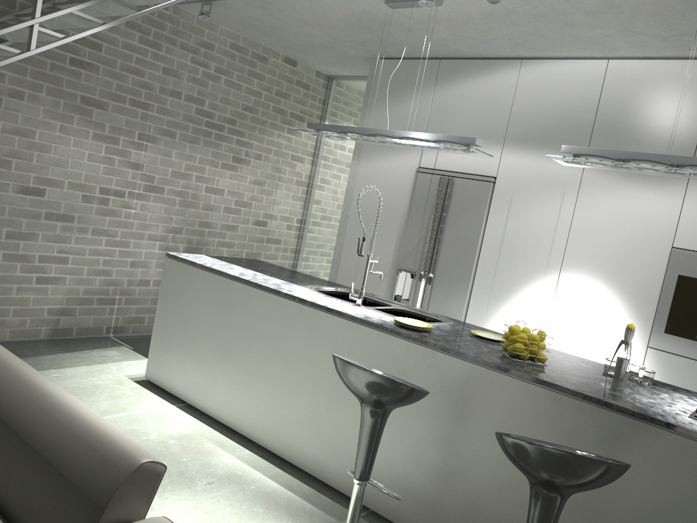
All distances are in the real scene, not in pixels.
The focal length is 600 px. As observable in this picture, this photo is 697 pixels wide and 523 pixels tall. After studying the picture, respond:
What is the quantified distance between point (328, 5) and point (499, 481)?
350cm

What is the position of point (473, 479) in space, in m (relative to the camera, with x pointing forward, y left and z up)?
(2.84, -0.59, -1.03)

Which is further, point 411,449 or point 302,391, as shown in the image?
point 302,391

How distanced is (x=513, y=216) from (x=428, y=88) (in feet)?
4.70

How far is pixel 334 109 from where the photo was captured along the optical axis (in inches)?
270

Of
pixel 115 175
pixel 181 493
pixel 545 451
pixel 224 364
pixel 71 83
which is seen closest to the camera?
pixel 545 451

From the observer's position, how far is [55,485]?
185 cm

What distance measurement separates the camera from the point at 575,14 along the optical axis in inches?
147

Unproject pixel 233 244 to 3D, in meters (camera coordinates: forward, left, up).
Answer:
(6.35, 1.21, 0.18)

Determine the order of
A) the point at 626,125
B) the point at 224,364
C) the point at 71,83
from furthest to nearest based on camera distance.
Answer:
the point at 71,83, the point at 626,125, the point at 224,364

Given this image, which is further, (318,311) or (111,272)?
(111,272)

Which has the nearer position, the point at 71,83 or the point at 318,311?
the point at 318,311

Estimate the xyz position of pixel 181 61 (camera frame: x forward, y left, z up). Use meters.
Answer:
(5.44, 1.51, 1.80)

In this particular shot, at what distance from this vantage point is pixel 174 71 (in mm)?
5405

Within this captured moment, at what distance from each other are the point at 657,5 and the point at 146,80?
3935mm

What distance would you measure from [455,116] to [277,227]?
2518 mm

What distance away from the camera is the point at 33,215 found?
186 inches

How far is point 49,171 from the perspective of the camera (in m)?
4.75

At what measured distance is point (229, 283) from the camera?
3976 mm

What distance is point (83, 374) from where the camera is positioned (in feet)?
14.4

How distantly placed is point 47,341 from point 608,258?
14.6 ft

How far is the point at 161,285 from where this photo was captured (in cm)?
444

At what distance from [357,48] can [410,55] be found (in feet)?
1.65
